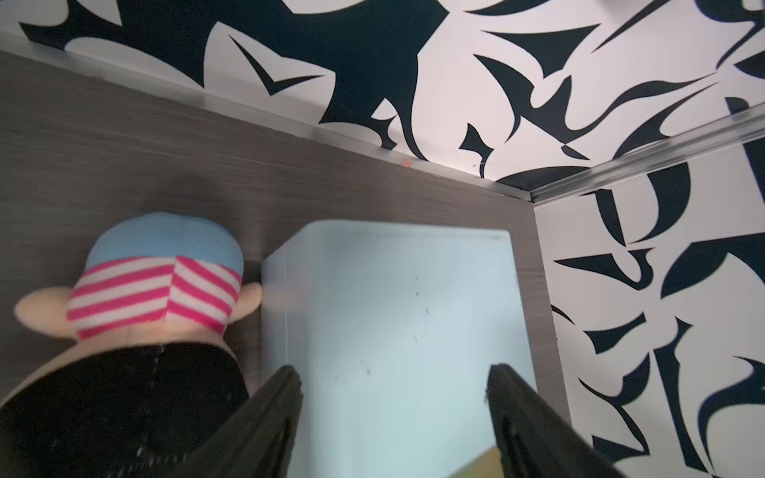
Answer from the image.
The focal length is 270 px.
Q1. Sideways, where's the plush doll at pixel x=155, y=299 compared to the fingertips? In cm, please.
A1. 14.1 to the left

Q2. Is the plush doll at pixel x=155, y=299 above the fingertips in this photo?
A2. yes

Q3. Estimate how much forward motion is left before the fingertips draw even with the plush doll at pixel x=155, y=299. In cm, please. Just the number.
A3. 6.4

